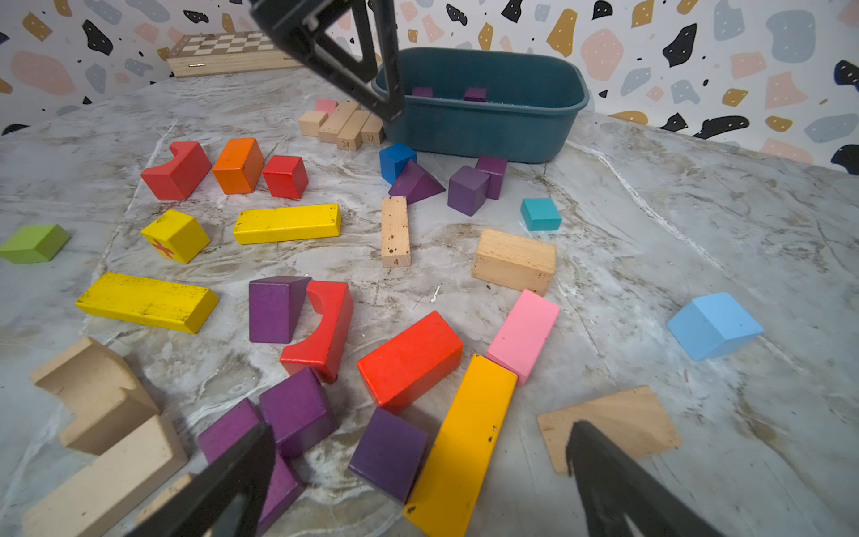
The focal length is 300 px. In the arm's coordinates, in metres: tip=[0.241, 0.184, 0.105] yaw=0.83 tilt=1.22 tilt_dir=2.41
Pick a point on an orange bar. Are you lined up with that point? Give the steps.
Orange bar: at (465, 441)
Where the gripper would land if lowered straight down: (426, 487)
Gap right in the picture ≈ 0.021 m
Gap up in the picture ≈ 0.019 m
Picture right, in the arm's axes = (cos(yaw), sin(yaw)) = (cos(0.83), sin(0.83)) = (0.675, 0.738)
Picture up, in the arm's axes = (-sin(yaw), cos(yaw)) = (-0.738, 0.675)
Move = gap right × picture right + gap up × picture up = 0.021 × (0.675, 0.738) + 0.019 × (-0.738, 0.675) = (0.000, 0.028) m
New position = tip + move = (0.241, 0.184) + (0.000, 0.028) = (0.241, 0.212) m
Length of the move = √(0.000² + 0.028²) = 0.028 m
Lined up (within 0.02 m)? 0.028 ≥ 0.02, so no
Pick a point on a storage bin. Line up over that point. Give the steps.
Storage bin: at (484, 125)
Where the gripper would land if lowered straight down: (426, 487)
Gap right in the picture ≈ 0.059 m
Gap up in the picture ≈ 0.285 m
Picture right, in the arm's axes = (cos(yaw), sin(yaw)) = (cos(0.83), sin(0.83)) = (0.675, 0.738)
Picture up, in the arm's axes = (-sin(yaw), cos(yaw)) = (-0.738, 0.675)
Move = gap right × picture right + gap up × picture up = 0.059 × (0.675, 0.738) + 0.285 × (-0.738, 0.675) = (-0.171, 0.236) m
New position = tip + move = (0.241, 0.184) + (-0.171, 0.236) = (0.070, 0.420) m
Length of the move = √((-0.171)² + 0.236²) = 0.291 m
Lined up to begin with (within 0.02 m)? 0.291 ≥ 0.02, so no
